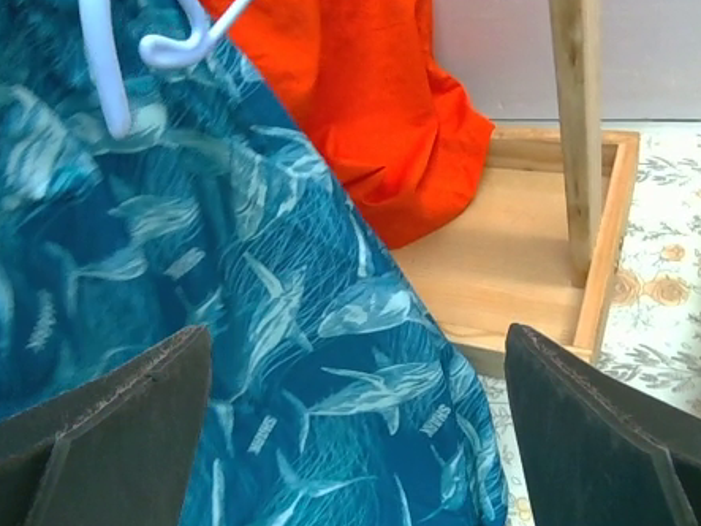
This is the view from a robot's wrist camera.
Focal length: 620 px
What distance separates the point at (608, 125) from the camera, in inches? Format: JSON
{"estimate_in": 25.8}

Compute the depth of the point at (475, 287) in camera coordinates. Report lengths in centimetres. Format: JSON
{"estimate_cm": 56.9}

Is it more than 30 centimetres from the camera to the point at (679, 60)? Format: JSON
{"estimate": true}

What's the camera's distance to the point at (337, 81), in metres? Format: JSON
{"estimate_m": 0.580}

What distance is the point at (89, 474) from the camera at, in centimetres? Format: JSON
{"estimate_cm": 8.5}

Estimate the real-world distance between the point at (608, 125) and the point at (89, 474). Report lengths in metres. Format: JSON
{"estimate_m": 0.671}

